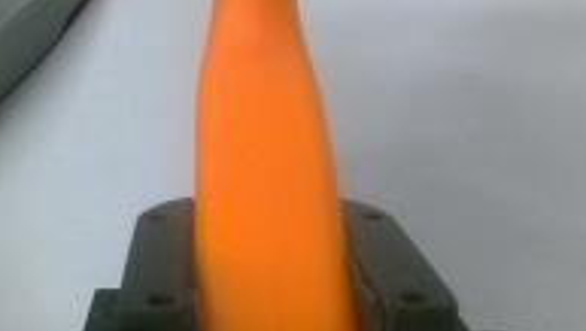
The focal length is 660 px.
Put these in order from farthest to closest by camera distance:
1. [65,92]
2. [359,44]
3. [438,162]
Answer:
[65,92] > [359,44] > [438,162]

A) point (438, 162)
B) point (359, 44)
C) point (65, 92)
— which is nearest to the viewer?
point (438, 162)

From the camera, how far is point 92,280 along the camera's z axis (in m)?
0.179

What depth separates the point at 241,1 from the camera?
9.6cm

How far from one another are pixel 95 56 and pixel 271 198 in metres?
0.170

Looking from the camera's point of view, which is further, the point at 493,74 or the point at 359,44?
the point at 359,44

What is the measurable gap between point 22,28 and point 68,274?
0.098 metres

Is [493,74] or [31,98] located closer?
[493,74]

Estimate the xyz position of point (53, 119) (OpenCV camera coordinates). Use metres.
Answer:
(-0.084, -0.016, 0.223)

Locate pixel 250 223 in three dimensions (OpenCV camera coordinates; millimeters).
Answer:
(-6, 7, 85)

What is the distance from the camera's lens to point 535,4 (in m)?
0.183

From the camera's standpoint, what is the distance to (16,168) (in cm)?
21.6

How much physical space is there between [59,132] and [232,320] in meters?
0.159

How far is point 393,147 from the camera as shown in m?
0.172

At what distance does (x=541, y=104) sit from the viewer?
16.5cm

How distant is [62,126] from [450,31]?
12.7 centimetres

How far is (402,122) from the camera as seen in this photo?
17.5cm

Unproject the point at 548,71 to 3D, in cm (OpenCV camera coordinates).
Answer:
(6.0, -2.2, 17.0)

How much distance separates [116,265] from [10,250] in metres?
0.043

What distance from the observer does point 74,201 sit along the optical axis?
19.8 cm

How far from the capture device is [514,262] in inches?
5.74

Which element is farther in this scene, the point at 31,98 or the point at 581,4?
the point at 31,98

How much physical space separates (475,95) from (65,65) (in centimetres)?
14.5
